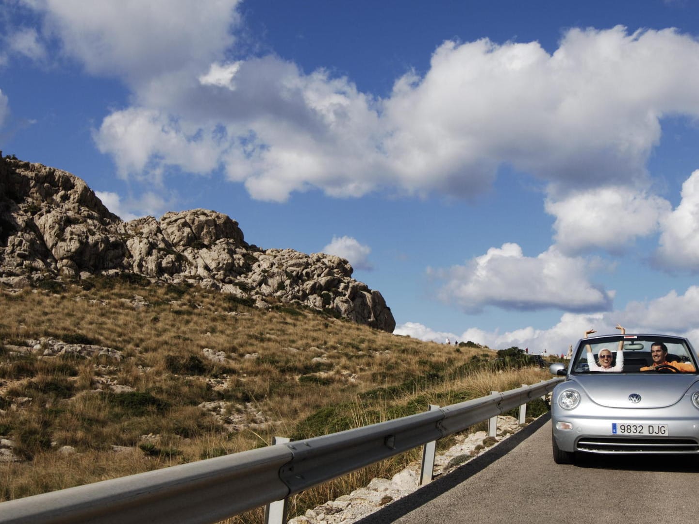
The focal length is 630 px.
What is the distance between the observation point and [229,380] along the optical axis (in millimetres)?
25922

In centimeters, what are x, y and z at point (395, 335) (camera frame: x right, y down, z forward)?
(408, 644, 5530)

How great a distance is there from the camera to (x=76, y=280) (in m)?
46.9

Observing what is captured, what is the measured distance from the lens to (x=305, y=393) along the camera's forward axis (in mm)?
24297

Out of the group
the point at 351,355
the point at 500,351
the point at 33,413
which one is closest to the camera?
the point at 33,413

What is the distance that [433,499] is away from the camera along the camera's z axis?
224 inches

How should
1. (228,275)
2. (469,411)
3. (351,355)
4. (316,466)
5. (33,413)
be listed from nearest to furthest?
(316,466), (469,411), (33,413), (351,355), (228,275)

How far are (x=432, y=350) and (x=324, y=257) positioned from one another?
3345 cm

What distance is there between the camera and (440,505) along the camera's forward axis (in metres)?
5.43

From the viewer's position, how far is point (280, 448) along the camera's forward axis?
4238mm

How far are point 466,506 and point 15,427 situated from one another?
547 inches

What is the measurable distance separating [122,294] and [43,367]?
23.5 metres

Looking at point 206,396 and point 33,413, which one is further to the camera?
point 206,396

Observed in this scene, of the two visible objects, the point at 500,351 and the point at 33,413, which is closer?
the point at 33,413

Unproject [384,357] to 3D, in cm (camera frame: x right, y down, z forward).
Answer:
(206, 563, 3732)

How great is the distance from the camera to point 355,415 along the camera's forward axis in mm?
11257

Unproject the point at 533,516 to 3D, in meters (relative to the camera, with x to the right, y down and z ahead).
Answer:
(1.48, 2.05, 5.03)

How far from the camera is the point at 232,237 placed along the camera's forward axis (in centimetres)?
7090

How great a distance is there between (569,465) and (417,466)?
69.8 inches

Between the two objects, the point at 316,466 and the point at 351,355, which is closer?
the point at 316,466

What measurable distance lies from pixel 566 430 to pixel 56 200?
5790cm

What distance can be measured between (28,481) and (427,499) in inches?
236

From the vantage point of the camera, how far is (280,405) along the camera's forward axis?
846 inches
